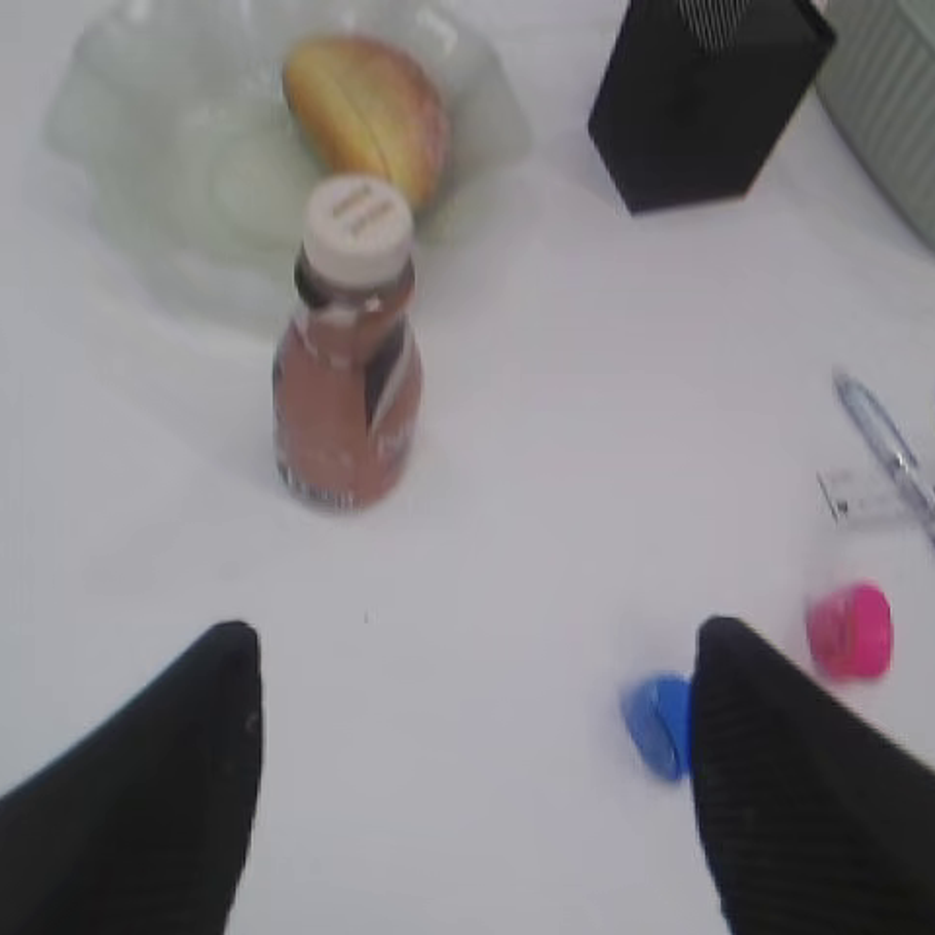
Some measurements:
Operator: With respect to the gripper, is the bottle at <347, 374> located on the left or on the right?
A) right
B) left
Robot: B)
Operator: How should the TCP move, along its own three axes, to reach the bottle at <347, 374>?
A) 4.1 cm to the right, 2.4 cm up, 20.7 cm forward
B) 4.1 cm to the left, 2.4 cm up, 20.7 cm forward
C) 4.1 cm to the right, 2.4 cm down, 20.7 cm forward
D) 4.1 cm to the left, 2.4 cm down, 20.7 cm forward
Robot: D)
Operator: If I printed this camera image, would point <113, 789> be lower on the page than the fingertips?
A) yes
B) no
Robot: A)
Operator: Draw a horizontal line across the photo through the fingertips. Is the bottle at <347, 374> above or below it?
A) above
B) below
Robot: A)
